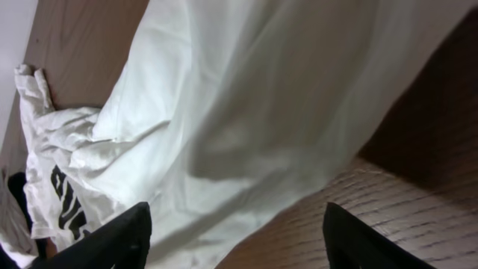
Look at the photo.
Please give the horizontal and the vertical move that line up the jaws with the white fabric @ (261, 84).
Answer: right by 14 mm, up by 38 mm
Camera distance of the white fabric @ (261, 84)?
Answer: about 141 mm
